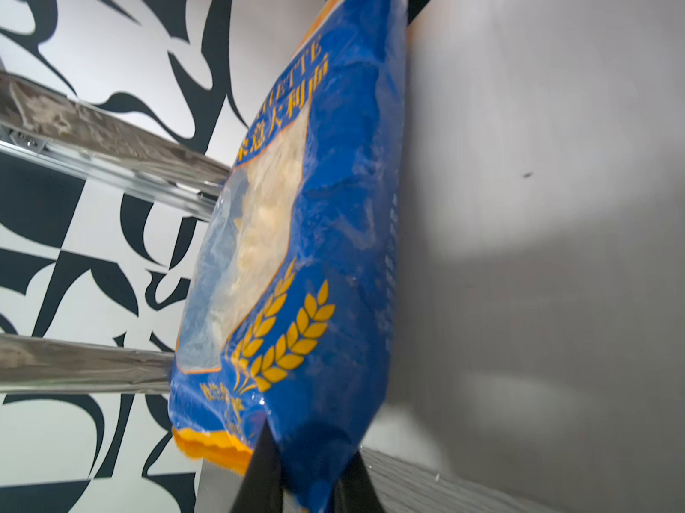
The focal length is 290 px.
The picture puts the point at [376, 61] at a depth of 11.6 centimeters.
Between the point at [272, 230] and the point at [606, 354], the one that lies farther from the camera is the point at [272, 230].
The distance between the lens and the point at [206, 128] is 40.5 centimeters.
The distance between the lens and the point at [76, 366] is 15.6 centimeters.
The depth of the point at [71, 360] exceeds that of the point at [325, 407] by 8.4 centimeters.
